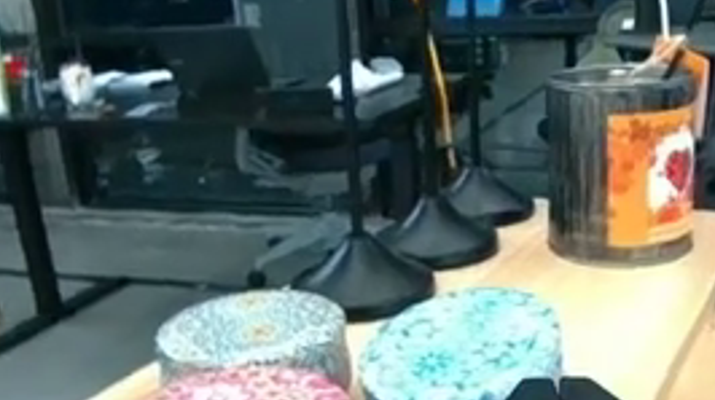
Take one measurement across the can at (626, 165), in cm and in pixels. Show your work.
Real size ≈ 7.2 cm
Edge pixels: (549, 165), (694, 165)
Apparent size = 694 − 549 = 145 px
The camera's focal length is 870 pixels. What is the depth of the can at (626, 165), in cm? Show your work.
Depth = focal length × real size / apparent size = 870 × 7.2 / 145 = 43.2 cm
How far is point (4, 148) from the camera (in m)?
2.60
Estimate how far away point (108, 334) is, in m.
2.76
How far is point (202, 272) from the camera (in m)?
3.27
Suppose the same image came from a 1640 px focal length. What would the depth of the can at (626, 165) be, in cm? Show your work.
Depth = focal length × real size / apparent size = 1640 × 7.2 / 145 = 81.4 cm
